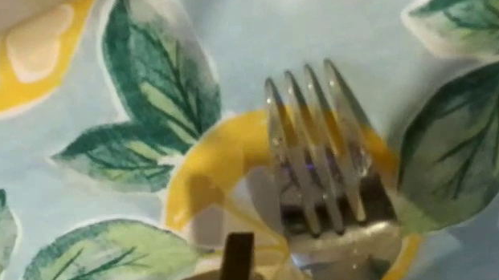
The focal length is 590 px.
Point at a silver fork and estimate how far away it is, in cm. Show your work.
Location: (341, 229)
Opposite edges: (290, 249), (394, 213)
Size in pixels = √((394 − 290)² + (249 − 213)²) = 110 px
Real size ≈ 3.0 cm
Depth = focal length × real size / size in pixels = 590 × 3.0 / 110 = 16.1 cm
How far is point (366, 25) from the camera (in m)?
0.15
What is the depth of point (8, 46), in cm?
15.9
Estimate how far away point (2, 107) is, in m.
0.16
